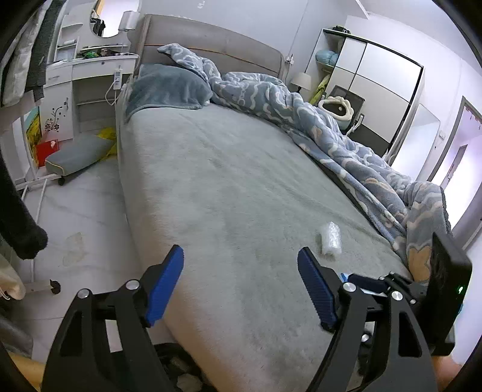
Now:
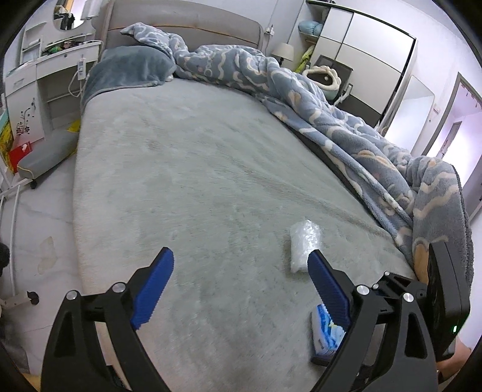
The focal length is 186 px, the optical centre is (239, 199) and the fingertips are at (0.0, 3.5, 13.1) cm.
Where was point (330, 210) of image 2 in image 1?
[343, 220]
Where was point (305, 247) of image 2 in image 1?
[331, 238]
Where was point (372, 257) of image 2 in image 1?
[374, 254]
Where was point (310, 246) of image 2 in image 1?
[334, 238]
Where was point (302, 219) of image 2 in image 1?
[327, 222]
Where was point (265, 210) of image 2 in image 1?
[301, 217]
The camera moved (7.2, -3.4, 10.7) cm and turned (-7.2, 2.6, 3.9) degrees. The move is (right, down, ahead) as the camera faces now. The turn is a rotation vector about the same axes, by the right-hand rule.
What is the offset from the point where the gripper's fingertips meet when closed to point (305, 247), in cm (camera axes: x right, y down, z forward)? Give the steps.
Match in image 1: (331, 238)
Lens distortion: large, but it mostly cancels out here
Without the rotation = (331, 238) rotated by (7.2, -2.6, -3.9) degrees = (321, 208)
Shift in y = 208 - 247 = -39 px
Pixels from centre = 208 - 199 = 9 px
Depth = (focal length × move down - pixels from centre × move ahead) / shift = (186 × (-3.4) - 9 × 10.7) / (-39) = (-632.4 - 96.3) / (-39) = -728.7 / (-39) = 18.7 cm
Right of the camera ≈ 7.2 cm
Down from the camera ≈ 5.2 cm
From the fingertips = (right, down, depth) - fingertips = (7.2, 5.2, 18.7) - (0.0, 3.5, 13.1) = (7.2, 1.7, 5.6) cm
Between the fingers? no
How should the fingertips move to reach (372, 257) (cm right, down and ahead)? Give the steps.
Match in image 1: (374, 254)
Lens distortion: large, but it mostly cancels out here
Without the rotation = (374, 254) rotated by (7.2, -2.6, -3.9) degrees = (361, 220)
Shift in y = 220 - 257 = -37 px
Pixels from centre = 220 - 199 = 21 px
Depth = (focal length × move down - pixels from centre × move ahead) / shift = (186 × (-3.4) - 21 × 10.7) / (-37) = (-632.4 - 224.7) / (-37) = -857.1 / (-37) = 23.2 cm
Right of the camera ≈ 21.4 cm
Down from the camera ≈ 9.3 cm
From the fingertips = (right, down, depth) - fingertips = (21.4, 9.3, 23.2) - (0.0, 3.5, 13.1) = (21.4, 5.8, 10.1) cm
Between the fingers? no
